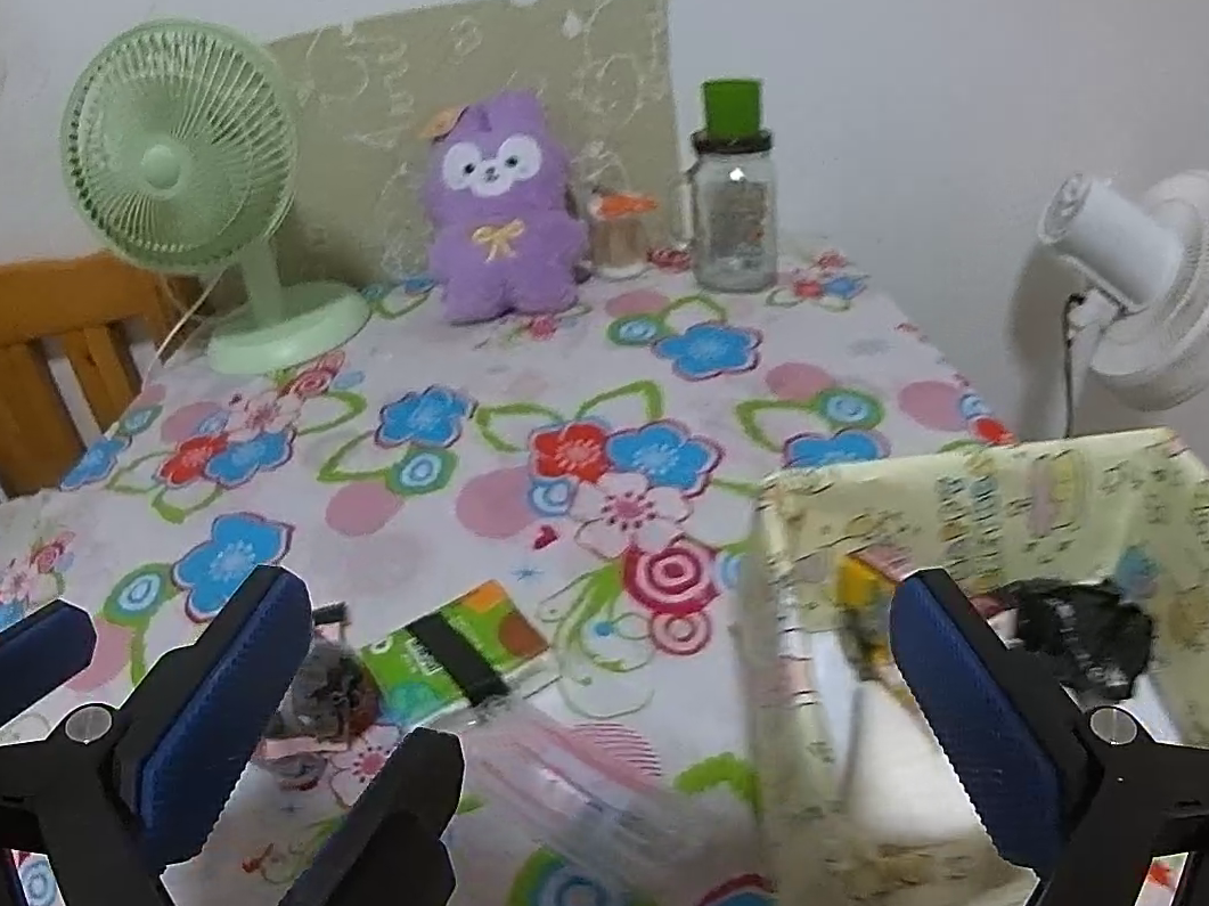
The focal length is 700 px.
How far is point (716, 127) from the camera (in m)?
0.561
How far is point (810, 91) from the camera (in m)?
0.667
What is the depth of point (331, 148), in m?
0.671
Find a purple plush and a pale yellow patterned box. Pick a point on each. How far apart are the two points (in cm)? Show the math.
Purple plush: pixel (505, 233), depth ≈ 59.4 cm
Pale yellow patterned box: pixel (1126, 511), depth ≈ 24.4 cm
Offset across the image ≈ 36.4 cm
Depth offset = 59.4 - 24.4 = 35.0 cm
Straight-line distance = √(offset across the image² + depth offset²) = √(36.4² + 35.0²) = 50.5 cm
